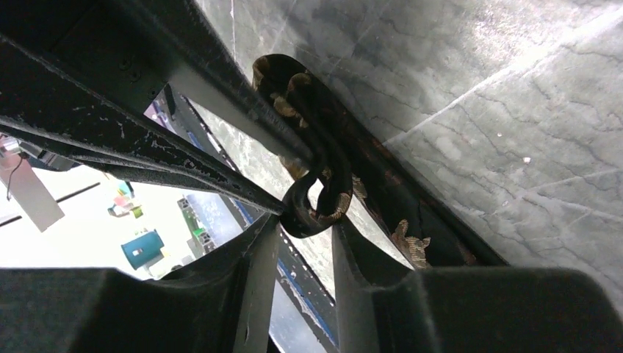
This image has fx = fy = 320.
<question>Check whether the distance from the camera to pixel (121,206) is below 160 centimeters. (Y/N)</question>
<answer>N</answer>
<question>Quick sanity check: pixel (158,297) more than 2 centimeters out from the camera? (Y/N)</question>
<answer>Y</answer>
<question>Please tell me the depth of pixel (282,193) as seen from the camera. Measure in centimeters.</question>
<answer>Looks like 26.6 centimeters.</answer>
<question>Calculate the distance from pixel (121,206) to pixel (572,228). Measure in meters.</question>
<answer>Roughly 3.197 meters in a straight line.</answer>
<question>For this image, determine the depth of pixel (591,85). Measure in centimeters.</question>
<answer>Looks like 7.3 centimeters.</answer>
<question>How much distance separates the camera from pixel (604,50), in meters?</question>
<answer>Pixel (604,50) sits about 0.069 meters away.</answer>
